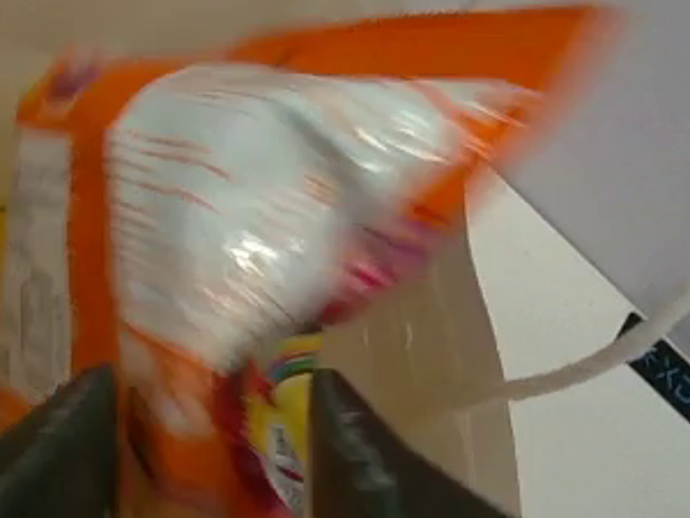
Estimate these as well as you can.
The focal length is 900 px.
Input: Answer this for the image: the point at [583, 334] closer to the camera than the point at [364, 37]? Format: JSON
Output: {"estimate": false}
Input: Answer this for the image: the point at [495, 74] closer to the camera than the point at [583, 256]? Format: JSON
Output: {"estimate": true}
Input: Answer this for the image: the point at [178, 374] closer to the camera than the point at [44, 311]? Format: JSON
Output: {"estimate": true}
Input: What's the distance to the crinkled orange foil packet at [270, 185] from the camera position, in centimetres? No need to be exact. Format: JSON
Output: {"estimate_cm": 15}
Input: How far off is the point at [109, 90] from the crinkled orange foil packet at [270, 185], in centimetres? No need to be exact. Format: JSON
Output: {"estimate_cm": 4}
